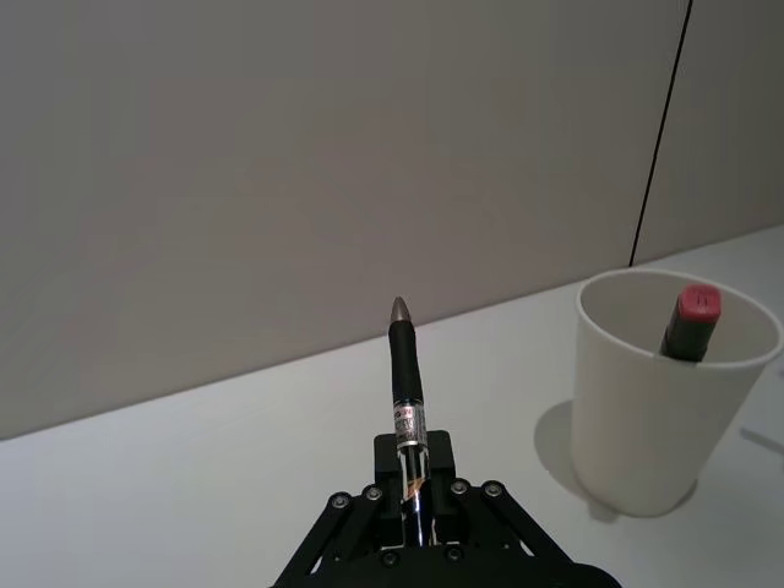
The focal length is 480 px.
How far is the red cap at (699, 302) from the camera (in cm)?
16.9
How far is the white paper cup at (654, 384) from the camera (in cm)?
20.8
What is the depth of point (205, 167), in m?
0.297
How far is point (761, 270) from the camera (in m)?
0.511
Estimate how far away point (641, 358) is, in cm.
19.7
